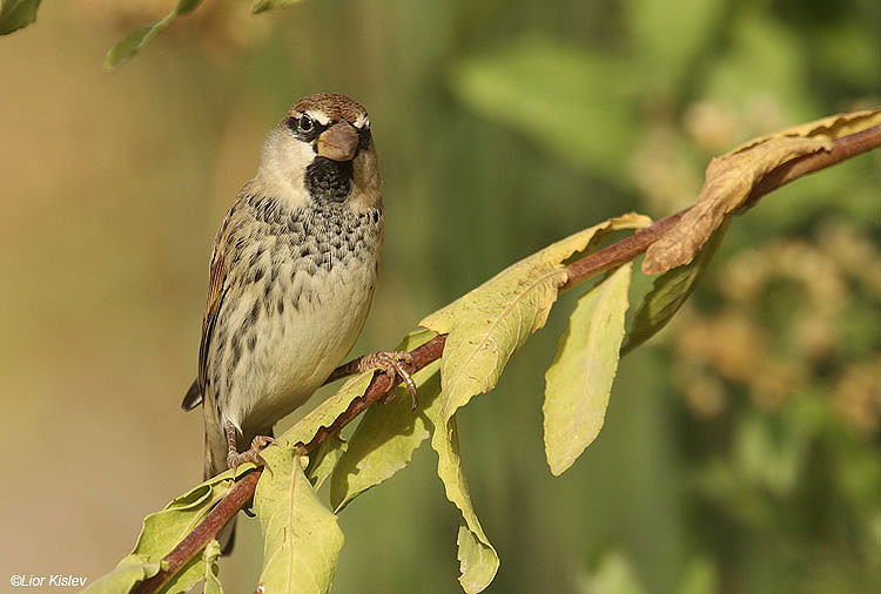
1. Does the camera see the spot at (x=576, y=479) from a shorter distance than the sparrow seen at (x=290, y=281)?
No.
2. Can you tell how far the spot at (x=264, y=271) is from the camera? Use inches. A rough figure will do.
The camera is 19 in from the spot at (x=264, y=271).
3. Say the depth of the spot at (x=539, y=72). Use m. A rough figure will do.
It's 0.52 m away.
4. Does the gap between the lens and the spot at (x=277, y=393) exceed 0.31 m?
Yes.
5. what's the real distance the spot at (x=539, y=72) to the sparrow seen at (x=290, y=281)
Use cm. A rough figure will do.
Approximately 11 cm.
